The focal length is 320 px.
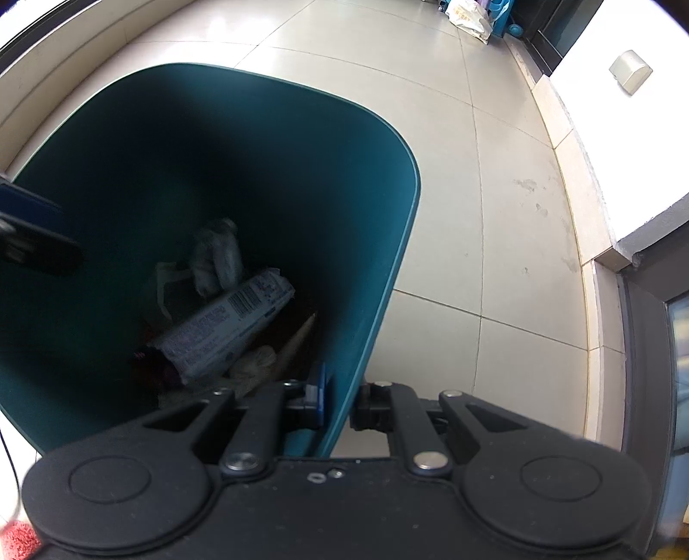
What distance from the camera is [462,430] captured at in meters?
0.07

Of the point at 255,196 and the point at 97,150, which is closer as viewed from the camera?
the point at 97,150

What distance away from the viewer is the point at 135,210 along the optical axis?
233 mm

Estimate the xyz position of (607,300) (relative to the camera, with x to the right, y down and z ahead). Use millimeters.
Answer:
(529, 10, 464)

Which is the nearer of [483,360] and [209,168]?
[209,168]

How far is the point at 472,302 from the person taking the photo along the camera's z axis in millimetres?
445

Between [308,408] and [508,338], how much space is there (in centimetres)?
43.0

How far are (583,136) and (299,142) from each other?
32.43 inches

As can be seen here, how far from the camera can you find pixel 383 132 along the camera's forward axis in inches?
5.90

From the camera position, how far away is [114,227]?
22.2 cm

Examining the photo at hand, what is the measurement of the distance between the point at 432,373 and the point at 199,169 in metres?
0.35

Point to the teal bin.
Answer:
[387,267]

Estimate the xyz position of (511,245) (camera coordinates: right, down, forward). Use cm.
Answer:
(30.6, -8.9, 50.5)

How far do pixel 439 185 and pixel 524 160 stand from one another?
12.18 inches

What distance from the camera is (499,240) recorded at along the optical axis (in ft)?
1.65

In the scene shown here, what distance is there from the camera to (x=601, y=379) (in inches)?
15.91

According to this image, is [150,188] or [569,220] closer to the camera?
[150,188]

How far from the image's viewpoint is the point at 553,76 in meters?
0.69
